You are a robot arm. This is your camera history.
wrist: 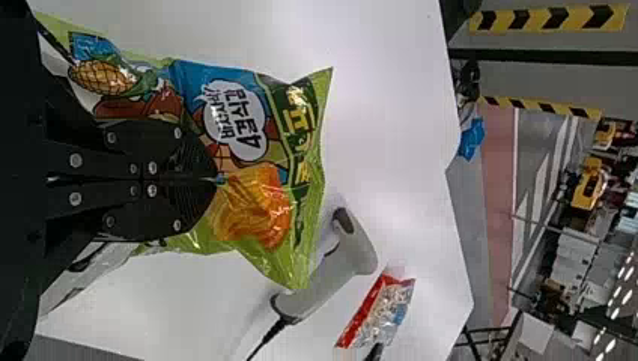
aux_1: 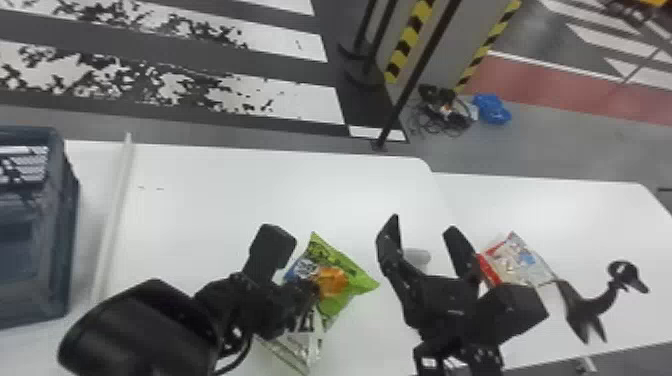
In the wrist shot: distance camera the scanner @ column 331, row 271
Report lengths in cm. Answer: 42
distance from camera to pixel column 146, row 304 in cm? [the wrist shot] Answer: 30
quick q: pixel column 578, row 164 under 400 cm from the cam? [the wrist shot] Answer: no
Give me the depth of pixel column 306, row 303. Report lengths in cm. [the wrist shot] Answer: 41
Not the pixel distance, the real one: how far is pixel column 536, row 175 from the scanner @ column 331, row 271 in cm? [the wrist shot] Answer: 573
